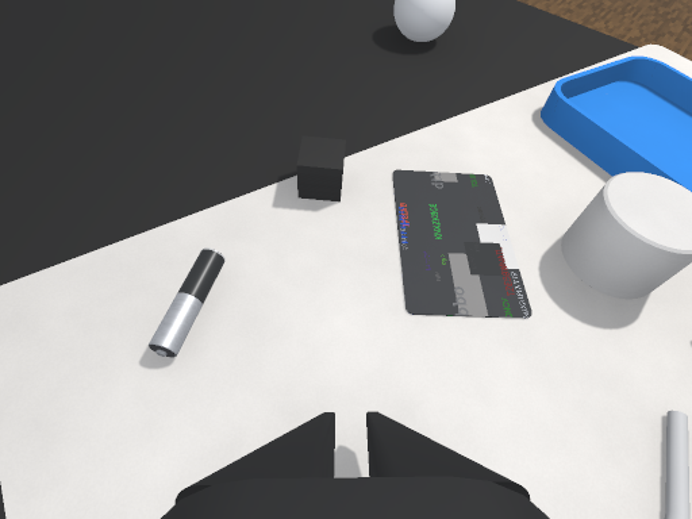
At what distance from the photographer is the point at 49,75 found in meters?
0.241

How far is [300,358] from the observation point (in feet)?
0.494

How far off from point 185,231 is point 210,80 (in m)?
0.122

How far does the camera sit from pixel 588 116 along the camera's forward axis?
0.225 metres

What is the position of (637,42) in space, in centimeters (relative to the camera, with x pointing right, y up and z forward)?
(122.8, 91.5, 168.7)

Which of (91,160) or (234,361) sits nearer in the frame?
(234,361)

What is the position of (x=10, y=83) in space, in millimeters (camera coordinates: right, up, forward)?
(-196, 103, 233)

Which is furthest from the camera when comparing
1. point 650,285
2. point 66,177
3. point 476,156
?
point 476,156

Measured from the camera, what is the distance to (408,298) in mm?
168

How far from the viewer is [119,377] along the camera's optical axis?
5.57 inches

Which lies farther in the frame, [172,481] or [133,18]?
[133,18]

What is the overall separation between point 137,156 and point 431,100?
176 millimetres

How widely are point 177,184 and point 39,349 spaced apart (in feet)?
0.300

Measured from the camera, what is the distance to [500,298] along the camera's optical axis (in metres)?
0.172

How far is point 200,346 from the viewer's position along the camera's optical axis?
0.493 feet

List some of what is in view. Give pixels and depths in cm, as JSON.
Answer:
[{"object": "card", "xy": [456, 248], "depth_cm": 18.6}, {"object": "block", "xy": [320, 168], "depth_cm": 18.1}, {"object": "cylinder", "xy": [631, 235], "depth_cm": 15.3}, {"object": "battery", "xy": [187, 304], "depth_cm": 14.9}, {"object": "ball", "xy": [423, 18], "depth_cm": 26.9}, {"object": "tray", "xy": [633, 112], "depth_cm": 25.8}]

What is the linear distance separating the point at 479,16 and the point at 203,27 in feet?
0.718

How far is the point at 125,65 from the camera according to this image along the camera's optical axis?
25.2 centimetres
